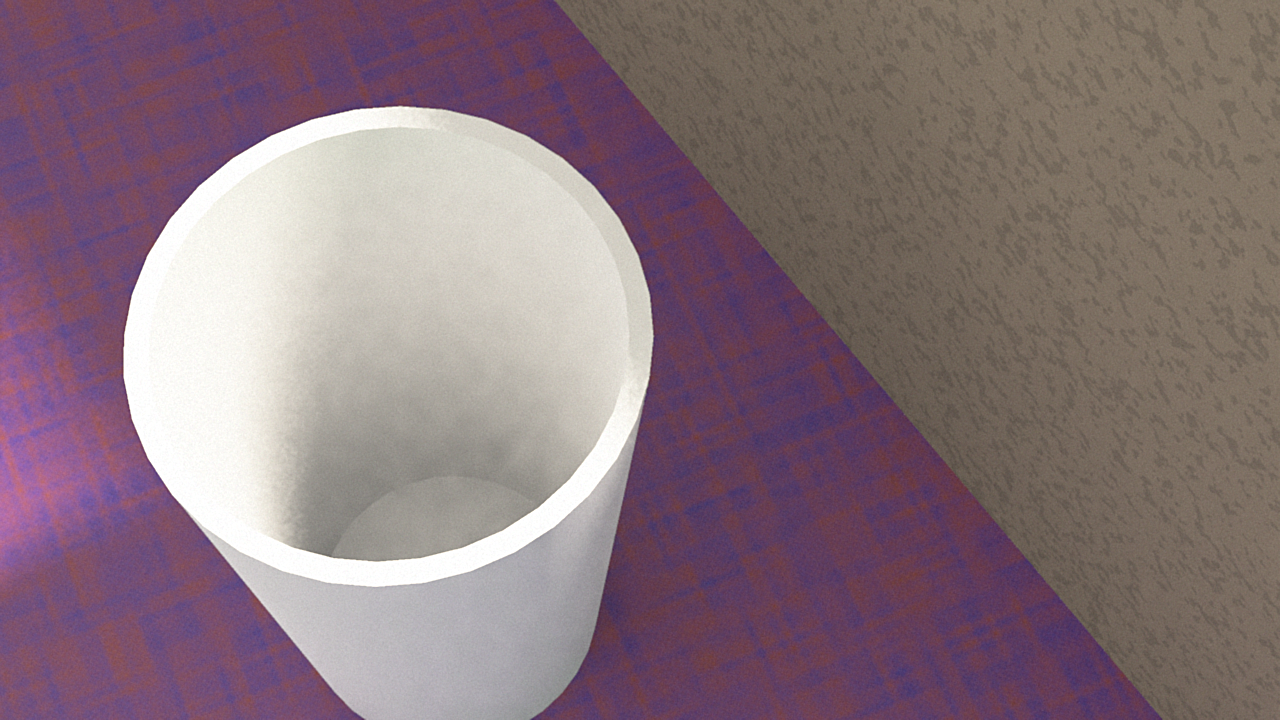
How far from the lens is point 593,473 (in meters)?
0.323

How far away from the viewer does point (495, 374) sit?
39.5 centimetres

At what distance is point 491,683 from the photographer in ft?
1.238

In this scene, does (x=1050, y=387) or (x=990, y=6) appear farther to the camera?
(x=1050, y=387)

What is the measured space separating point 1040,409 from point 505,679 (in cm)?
8.6

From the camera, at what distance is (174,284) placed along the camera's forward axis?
0.339 meters

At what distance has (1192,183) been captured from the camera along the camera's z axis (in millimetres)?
301

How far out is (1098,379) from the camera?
1.170ft

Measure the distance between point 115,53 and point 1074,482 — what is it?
189mm

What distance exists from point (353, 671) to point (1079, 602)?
117mm

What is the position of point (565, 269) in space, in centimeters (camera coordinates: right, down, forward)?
(-1.0, -1.2, 35.5)

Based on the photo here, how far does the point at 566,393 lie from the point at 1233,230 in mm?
116

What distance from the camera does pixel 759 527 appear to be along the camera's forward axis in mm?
426

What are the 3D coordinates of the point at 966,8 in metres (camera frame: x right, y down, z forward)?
(0.040, -0.043, 0.326)

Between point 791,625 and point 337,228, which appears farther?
point 791,625

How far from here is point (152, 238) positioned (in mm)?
450

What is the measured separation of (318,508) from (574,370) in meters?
0.058

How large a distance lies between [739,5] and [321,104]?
98 mm

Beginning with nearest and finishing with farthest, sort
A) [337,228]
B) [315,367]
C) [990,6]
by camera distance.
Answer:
1. [990,6]
2. [337,228]
3. [315,367]

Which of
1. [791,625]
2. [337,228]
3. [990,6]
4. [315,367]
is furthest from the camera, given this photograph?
[791,625]

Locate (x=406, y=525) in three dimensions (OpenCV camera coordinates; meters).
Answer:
(-0.037, 0.026, 0.423)

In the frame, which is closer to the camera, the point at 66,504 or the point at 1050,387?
the point at 1050,387

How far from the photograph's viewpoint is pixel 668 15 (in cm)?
42.1
